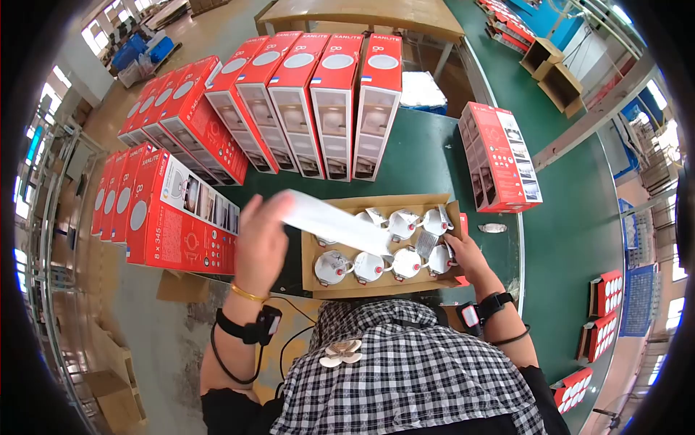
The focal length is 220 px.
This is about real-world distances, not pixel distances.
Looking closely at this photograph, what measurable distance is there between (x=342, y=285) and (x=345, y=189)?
25.8 cm

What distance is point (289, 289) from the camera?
50.6 centimetres

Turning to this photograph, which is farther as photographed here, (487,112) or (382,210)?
(487,112)

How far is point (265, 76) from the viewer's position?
0.278m

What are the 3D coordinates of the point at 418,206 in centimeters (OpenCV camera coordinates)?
(14.1, -2.6, 48.5)

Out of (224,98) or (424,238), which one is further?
(424,238)

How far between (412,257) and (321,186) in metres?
0.305

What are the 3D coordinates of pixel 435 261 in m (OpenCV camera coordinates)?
(0.168, 0.091, 0.440)

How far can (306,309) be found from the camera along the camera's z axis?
1.200 meters

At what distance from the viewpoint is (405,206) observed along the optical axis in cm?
48.0

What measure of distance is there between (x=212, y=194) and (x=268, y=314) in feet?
0.916

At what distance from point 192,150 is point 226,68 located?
0.186 m

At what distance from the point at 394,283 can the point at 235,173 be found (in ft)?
1.565

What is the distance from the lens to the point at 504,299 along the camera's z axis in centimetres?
31.2

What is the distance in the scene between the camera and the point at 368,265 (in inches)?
17.12

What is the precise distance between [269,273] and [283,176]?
0.368m

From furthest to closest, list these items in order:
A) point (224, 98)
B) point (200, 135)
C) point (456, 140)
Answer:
point (456, 140)
point (200, 135)
point (224, 98)

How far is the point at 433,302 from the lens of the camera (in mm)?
510

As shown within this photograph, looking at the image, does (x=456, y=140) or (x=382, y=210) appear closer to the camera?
(x=382, y=210)

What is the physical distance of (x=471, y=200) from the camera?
1.913ft

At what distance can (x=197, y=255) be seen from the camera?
0.329m

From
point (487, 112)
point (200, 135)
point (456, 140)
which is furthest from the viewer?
point (456, 140)

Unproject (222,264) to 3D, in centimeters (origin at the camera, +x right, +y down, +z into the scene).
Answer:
(-29.4, 10.1, 41.9)
